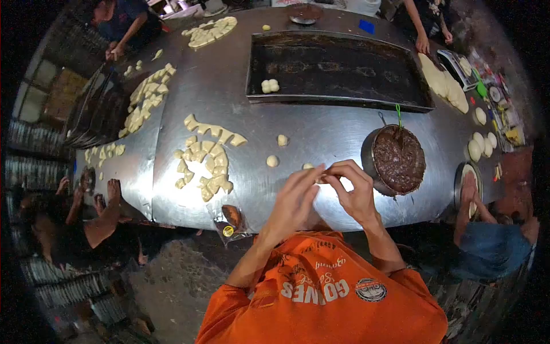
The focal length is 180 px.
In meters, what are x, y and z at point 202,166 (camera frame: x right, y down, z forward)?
(-0.257, -0.032, 0.583)

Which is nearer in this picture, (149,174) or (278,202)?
(278,202)

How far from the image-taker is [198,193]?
57.2cm

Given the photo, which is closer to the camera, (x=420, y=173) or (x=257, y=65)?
(x=420, y=173)

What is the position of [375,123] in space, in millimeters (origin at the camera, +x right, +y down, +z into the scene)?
(374, -198, 570)

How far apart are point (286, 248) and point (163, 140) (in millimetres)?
629

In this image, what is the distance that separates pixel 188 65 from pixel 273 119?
55.1 centimetres

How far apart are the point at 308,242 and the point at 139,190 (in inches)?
28.28

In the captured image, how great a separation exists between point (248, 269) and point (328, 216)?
0.32 m

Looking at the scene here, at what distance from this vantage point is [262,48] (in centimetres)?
61.4

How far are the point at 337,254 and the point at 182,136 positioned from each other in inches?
25.55

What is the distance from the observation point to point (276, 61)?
2.020ft

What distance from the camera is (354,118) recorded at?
58.2 centimetres

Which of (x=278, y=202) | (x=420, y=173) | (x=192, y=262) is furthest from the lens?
(x=192, y=262)

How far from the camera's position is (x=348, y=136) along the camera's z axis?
1.873 feet

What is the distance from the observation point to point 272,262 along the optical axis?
0.41 metres

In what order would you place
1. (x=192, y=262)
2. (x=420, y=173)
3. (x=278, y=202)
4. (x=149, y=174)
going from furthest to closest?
(x=192, y=262)
(x=149, y=174)
(x=420, y=173)
(x=278, y=202)

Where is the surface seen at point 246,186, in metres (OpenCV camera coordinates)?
(-0.097, 0.033, 0.572)

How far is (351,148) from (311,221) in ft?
0.93

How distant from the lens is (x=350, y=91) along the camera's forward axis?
58.6 centimetres

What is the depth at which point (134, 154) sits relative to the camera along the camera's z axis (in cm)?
63.1

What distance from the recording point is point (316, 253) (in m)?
0.37
